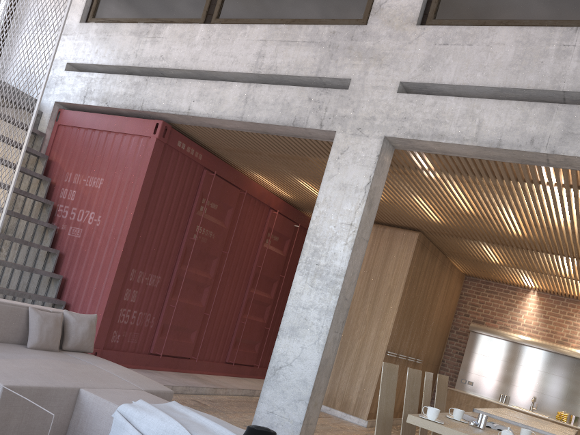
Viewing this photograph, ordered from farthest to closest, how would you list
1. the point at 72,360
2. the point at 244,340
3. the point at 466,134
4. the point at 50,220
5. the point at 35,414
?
the point at 244,340, the point at 50,220, the point at 466,134, the point at 72,360, the point at 35,414

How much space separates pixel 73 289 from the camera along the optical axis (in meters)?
7.46

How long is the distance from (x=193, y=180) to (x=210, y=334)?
96.3 inches

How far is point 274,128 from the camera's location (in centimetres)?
671

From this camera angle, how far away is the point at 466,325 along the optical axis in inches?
500

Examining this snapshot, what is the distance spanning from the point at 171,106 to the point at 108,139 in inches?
43.7

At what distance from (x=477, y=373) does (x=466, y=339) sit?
90 cm

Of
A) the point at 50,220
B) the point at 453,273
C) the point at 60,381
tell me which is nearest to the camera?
the point at 60,381

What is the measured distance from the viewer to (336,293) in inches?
224

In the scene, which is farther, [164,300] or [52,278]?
[164,300]

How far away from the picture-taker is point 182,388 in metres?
7.40

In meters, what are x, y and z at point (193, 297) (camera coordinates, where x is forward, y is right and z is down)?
(8.56, -1.39, 1.15)

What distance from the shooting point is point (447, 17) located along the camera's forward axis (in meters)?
6.10

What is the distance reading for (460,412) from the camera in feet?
16.0

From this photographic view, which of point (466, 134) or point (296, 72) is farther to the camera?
point (296, 72)

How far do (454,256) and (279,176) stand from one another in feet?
13.4

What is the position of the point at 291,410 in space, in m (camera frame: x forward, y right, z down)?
(5.56, 0.01, 1.84)

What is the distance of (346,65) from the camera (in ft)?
20.9

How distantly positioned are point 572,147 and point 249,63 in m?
3.55

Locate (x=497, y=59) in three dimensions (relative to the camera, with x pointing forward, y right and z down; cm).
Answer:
(562, 187, -141)

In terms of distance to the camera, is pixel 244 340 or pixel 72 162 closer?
pixel 72 162

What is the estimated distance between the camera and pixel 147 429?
12.0 ft

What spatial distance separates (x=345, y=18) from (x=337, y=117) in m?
1.17
